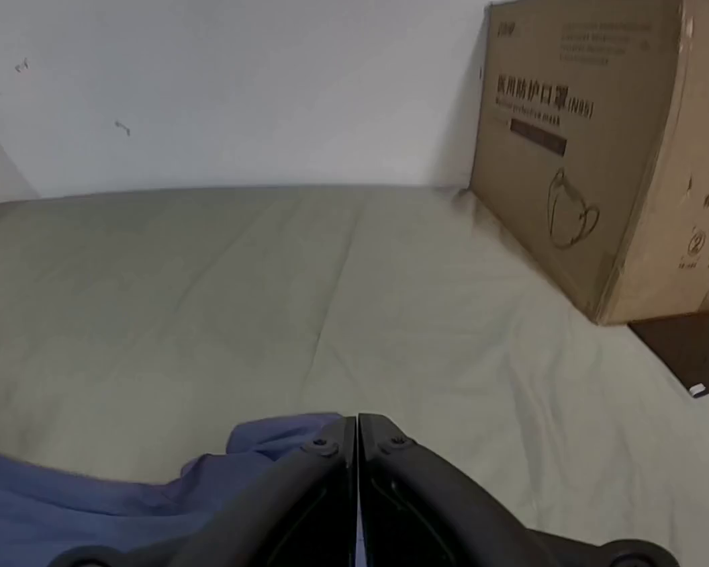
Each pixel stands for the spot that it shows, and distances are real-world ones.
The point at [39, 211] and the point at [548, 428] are 1151 mm apart.
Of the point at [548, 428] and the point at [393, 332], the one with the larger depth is the point at [393, 332].
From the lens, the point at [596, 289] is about 487 mm away.
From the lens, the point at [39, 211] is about 765 mm away.
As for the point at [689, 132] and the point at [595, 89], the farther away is the point at [595, 89].
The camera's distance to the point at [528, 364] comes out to 416 mm.
